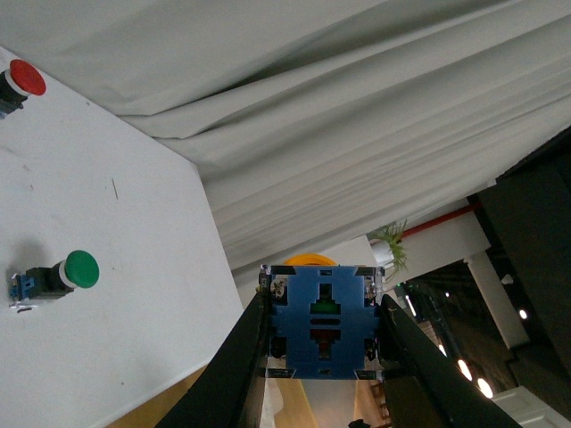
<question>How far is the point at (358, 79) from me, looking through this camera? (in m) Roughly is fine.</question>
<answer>0.73 m.</answer>
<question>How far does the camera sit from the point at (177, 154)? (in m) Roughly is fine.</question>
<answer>0.81 m.</answer>
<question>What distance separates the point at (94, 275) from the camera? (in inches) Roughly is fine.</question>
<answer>13 in.</answer>
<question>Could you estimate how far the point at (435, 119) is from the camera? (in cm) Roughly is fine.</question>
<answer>101 cm.</answer>
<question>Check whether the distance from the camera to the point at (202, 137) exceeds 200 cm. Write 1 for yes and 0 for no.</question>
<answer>0</answer>
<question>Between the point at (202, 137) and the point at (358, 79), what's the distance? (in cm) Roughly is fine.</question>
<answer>35 cm.</answer>
